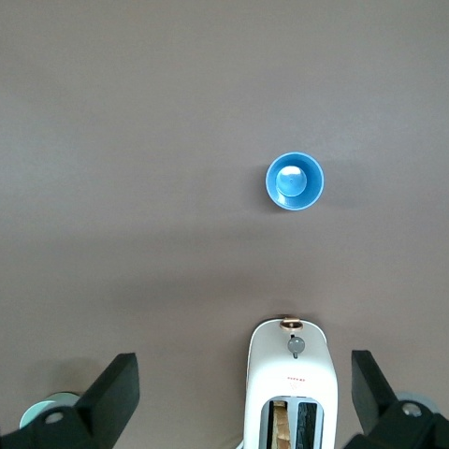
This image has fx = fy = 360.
**What's the offset between my fingertips and the toaster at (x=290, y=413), per axis of my own frame (cm)?**
4.4 centimetres right, then 24.6 centimetres down, then 32.1 centimetres forward.

